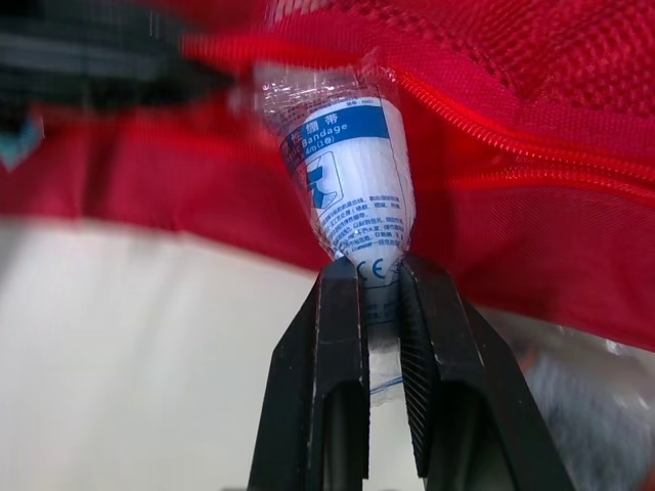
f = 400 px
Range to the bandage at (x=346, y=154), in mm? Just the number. 97
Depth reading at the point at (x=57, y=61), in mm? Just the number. 115
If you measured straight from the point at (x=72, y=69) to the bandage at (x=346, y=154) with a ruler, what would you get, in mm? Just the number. 88
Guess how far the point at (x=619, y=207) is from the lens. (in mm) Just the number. 103
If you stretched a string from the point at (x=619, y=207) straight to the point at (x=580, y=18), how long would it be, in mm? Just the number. 58
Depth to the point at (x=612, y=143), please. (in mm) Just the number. 103
